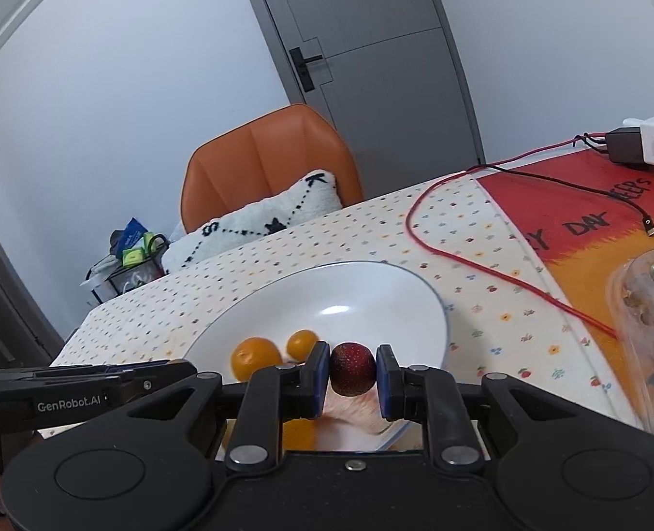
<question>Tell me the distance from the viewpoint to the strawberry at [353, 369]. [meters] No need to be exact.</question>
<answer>0.13 m.</answer>
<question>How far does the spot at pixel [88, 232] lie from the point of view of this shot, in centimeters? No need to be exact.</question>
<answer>204 cm.</answer>
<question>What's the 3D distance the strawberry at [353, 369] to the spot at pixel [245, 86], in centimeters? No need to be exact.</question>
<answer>184 cm.</answer>
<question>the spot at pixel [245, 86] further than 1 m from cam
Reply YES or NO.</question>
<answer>YES.</answer>
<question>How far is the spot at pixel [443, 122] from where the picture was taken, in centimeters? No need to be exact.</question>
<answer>170 cm.</answer>
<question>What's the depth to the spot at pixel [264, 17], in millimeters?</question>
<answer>1448 mm.</answer>
